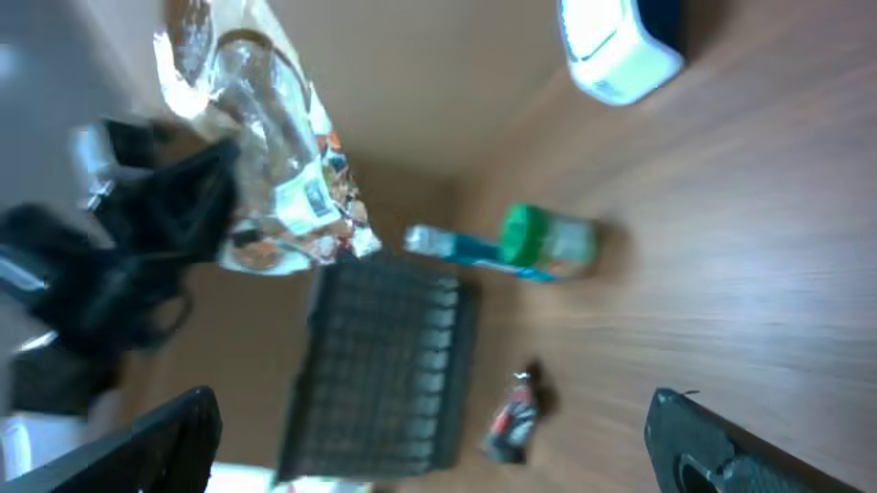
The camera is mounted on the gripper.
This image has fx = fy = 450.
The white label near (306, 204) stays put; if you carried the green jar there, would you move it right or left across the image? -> Left.
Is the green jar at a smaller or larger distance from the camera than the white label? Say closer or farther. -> Farther.
